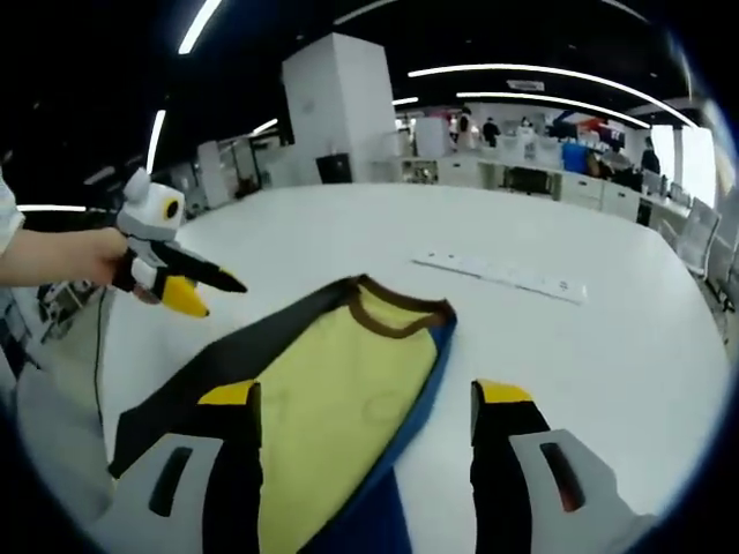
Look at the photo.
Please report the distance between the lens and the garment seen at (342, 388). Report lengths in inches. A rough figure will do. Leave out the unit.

8

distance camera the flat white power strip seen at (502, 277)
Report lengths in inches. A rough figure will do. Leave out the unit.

13

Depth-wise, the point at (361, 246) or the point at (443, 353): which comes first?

point at (443, 353)

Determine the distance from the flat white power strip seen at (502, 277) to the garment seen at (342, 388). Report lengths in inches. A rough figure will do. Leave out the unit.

11

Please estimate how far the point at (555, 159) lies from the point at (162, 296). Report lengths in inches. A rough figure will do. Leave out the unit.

97

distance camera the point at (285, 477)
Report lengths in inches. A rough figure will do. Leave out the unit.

5

